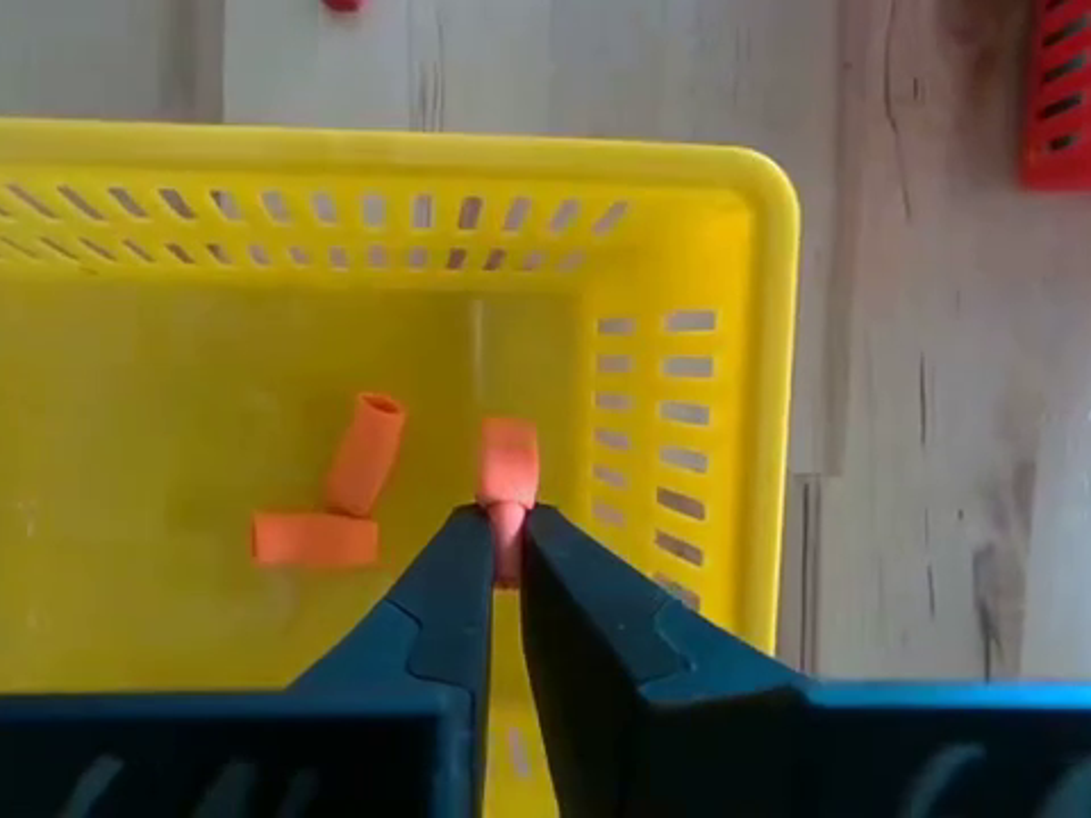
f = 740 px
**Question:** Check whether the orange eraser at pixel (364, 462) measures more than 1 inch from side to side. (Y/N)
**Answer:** N

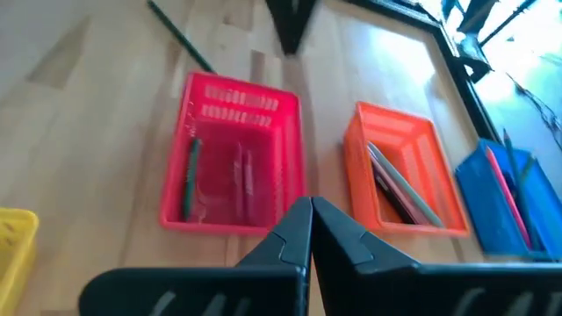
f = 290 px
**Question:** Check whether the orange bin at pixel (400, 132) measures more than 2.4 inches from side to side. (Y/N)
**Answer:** Y

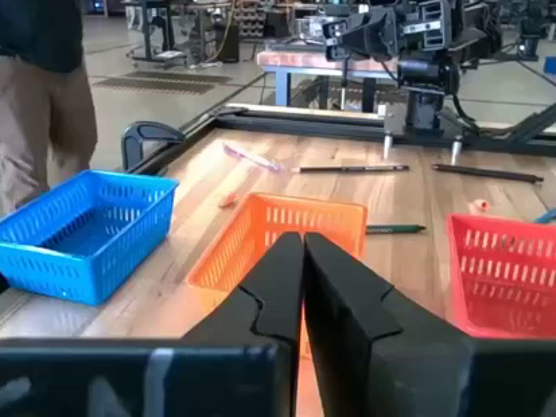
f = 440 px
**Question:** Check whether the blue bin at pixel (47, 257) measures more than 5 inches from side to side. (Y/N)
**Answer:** Y

